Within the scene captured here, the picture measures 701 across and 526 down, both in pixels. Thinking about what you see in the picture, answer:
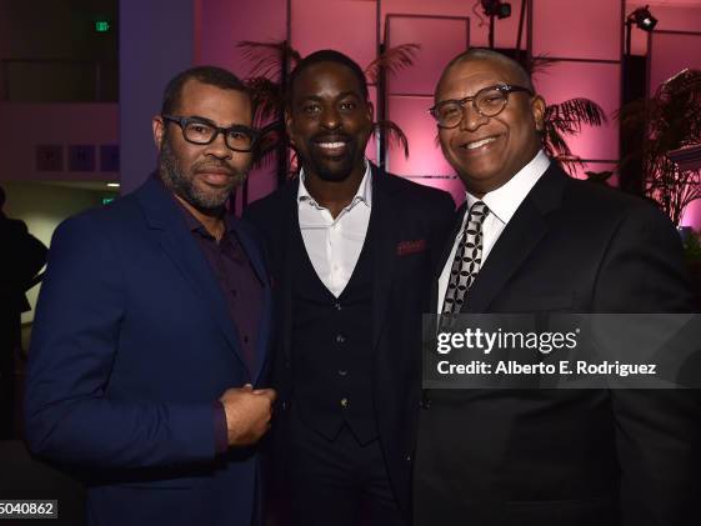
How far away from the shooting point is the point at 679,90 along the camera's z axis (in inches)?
327

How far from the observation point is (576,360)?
147cm

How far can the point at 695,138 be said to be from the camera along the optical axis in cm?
834

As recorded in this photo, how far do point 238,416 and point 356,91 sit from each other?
149 cm

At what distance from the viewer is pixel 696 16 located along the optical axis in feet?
36.7

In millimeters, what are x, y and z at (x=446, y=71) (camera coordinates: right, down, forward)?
(289, -575, 1851)

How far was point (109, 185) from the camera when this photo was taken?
41.4ft

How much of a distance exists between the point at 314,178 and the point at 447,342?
1.07 m

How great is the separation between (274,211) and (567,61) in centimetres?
896

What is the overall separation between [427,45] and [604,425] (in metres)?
8.94

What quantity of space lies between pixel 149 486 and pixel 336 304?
3.03 feet

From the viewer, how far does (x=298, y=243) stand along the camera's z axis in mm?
2325

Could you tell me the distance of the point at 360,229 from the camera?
2.39m

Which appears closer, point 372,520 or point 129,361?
point 129,361

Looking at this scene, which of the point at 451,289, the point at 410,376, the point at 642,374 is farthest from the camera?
the point at 410,376

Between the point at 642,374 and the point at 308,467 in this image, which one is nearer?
the point at 642,374

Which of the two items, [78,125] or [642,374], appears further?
[78,125]

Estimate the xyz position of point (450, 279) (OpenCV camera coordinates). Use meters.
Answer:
(0.28, 0.05, 1.73)

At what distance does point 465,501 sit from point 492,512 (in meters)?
0.08

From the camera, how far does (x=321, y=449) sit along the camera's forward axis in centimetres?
218

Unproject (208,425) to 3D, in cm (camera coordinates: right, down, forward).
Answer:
(-32, 36, 137)

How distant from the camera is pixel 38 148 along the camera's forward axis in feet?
33.0

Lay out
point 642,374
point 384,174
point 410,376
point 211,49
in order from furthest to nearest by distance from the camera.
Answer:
point 211,49 > point 384,174 > point 410,376 > point 642,374
